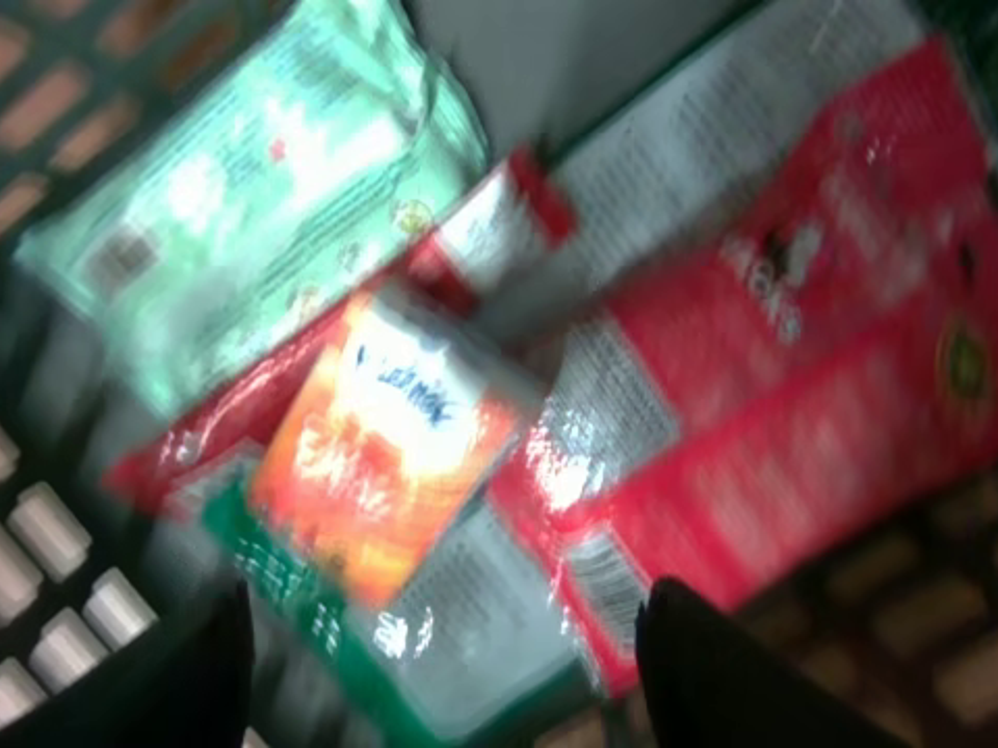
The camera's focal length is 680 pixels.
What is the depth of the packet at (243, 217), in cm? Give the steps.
Physical size ≈ 12.5 cm
Edges: (104, 337), (429, 58)
Size in the image = √((429 − 104)² + (337 − 58)²) = 428 px
Depth = focal length × physical size ÷ size in the image = 680 × 12.5 ÷ 428 = 19.9 cm
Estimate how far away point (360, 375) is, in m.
0.157
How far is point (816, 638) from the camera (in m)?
0.186
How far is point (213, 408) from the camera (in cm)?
19.1
